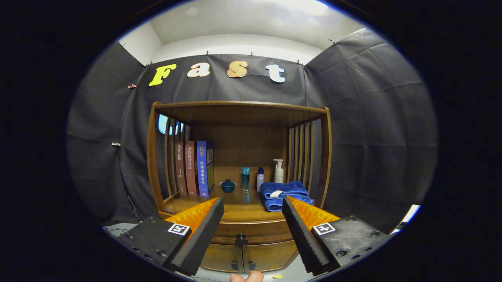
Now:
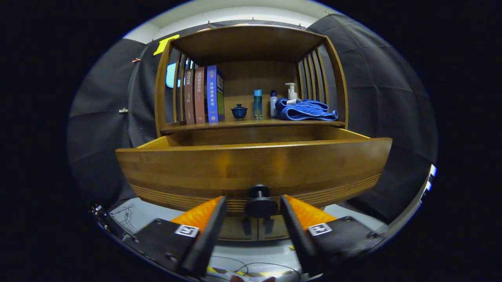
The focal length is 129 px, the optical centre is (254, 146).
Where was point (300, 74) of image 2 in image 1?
[289, 143]
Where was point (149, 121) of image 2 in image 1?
[141, 162]
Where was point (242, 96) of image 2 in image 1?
[232, 167]
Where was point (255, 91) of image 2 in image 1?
[244, 169]
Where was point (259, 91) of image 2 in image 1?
[247, 169]
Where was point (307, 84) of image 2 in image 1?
[295, 159]
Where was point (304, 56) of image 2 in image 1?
[297, 126]
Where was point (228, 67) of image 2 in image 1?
[220, 134]
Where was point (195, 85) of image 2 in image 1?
[185, 160]
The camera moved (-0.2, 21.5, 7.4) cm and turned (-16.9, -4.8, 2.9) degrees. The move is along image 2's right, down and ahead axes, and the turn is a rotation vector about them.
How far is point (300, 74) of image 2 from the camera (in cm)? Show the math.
Match in image 1: (289, 143)
Lens distortion: too large to triangulate
Estimated depth ≈ 54.1 cm
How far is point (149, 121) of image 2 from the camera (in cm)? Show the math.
Match in image 1: (141, 162)
Lens distortion: too large to triangulate
Estimated depth ≈ 86.3 cm
